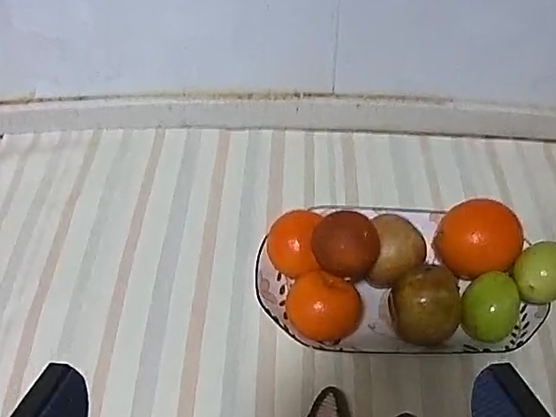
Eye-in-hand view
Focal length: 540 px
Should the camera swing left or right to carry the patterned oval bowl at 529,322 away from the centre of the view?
left
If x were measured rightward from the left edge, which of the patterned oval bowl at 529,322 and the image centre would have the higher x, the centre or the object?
the object
